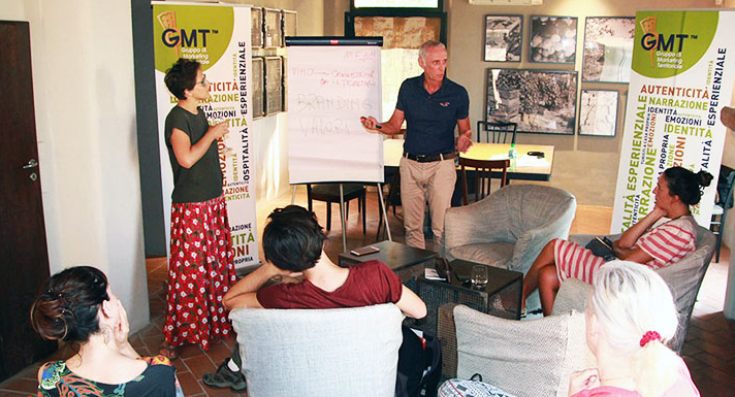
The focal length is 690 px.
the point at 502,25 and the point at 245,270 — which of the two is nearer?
the point at 245,270

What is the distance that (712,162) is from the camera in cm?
505

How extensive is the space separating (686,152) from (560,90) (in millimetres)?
3641

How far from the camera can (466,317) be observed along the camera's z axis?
2.71 meters

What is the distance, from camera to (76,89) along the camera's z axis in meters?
4.14

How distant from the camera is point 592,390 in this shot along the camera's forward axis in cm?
186

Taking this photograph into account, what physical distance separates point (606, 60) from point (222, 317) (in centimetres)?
604

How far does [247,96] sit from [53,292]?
3255 mm

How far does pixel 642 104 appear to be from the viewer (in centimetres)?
531

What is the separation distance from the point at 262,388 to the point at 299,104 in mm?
3368

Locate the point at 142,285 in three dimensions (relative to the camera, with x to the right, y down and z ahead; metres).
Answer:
(-1.53, 0.59, 4.73)

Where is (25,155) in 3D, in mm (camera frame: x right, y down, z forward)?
(-1974, -250, 4031)

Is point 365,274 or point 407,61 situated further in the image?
point 407,61

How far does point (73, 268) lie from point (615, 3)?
762cm

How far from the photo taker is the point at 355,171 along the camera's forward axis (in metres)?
5.69

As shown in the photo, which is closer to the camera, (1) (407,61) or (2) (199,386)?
(2) (199,386)

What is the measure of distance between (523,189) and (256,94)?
3721mm

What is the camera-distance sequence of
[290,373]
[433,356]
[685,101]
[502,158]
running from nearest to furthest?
1. [290,373]
2. [433,356]
3. [685,101]
4. [502,158]

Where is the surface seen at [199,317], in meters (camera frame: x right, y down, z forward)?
(-1.04, 0.74, 4.32)

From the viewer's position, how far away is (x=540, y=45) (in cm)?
859

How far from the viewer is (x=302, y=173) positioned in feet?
18.8

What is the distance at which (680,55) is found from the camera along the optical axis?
16.6ft

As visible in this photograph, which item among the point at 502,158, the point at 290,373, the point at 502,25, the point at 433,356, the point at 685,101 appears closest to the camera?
the point at 290,373
